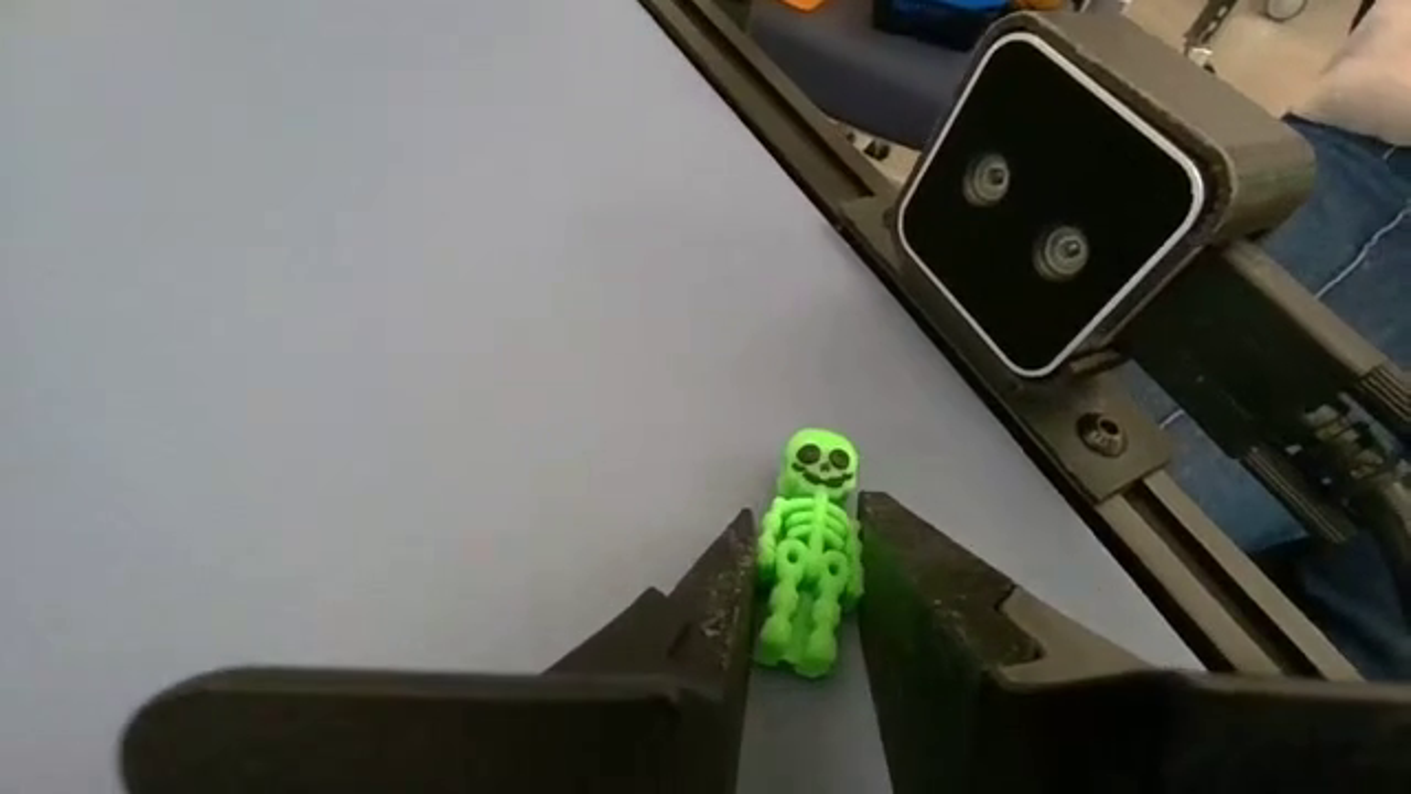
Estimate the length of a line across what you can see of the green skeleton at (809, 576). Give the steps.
Actual size ~ 3.5 cm
Endpoints: (807, 678), (813, 429)
Size in pixels = sqrt((813 - 807)**2 + (678 - 429)**2) = 249 px
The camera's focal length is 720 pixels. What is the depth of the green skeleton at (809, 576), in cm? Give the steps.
Distance from the camera = focal length * actual size / size in pixels = 720 * 3.5 / 249 = 10.1 cm
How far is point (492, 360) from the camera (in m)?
0.119
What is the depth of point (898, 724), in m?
0.076
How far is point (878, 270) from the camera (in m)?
0.148
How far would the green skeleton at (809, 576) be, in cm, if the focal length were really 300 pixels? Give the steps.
Distance from the camera = focal length * actual size / size in pixels = 300 * 3.5 / 249 = 4.2 cm
